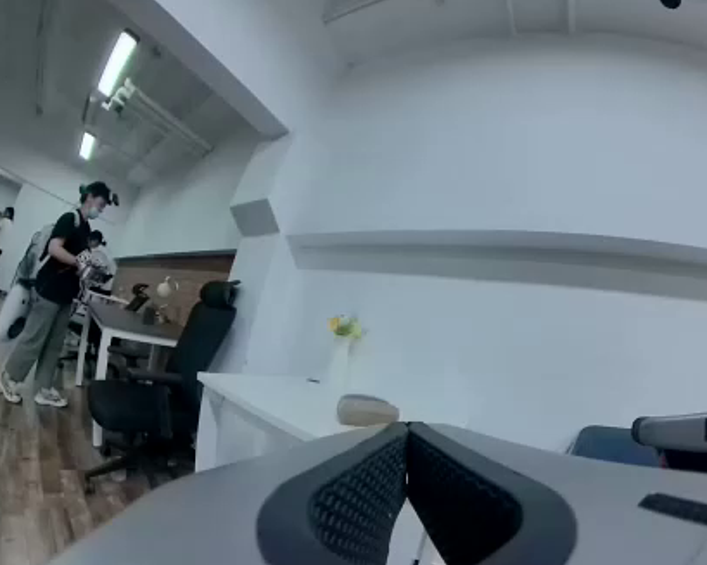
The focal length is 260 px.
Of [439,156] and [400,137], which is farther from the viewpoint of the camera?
[400,137]

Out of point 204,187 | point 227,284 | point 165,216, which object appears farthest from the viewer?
point 165,216

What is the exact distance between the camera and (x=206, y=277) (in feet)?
7.266

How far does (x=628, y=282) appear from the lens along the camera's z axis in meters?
0.670

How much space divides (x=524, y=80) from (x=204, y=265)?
273.7 centimetres

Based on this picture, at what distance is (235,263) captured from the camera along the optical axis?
168.8 centimetres

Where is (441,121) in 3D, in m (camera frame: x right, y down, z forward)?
(0.435, -0.858, 1.200)

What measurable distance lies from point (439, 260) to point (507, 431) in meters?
0.775

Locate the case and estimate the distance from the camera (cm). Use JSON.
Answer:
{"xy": [365, 412], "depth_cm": 64.5}

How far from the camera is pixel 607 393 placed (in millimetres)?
618

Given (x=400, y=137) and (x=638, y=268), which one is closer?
(x=638, y=268)

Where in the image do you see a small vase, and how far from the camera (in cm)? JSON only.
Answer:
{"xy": [343, 349], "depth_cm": 114.4}

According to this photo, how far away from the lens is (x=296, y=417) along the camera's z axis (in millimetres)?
648

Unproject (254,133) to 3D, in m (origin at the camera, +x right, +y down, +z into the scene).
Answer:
(-1.057, -1.524, 2.503)

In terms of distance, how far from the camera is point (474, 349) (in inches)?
37.06

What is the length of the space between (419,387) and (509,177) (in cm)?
97.0

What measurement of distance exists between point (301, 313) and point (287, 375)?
35.6 cm

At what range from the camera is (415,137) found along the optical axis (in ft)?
4.108

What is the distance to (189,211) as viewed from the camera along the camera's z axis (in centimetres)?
272.4
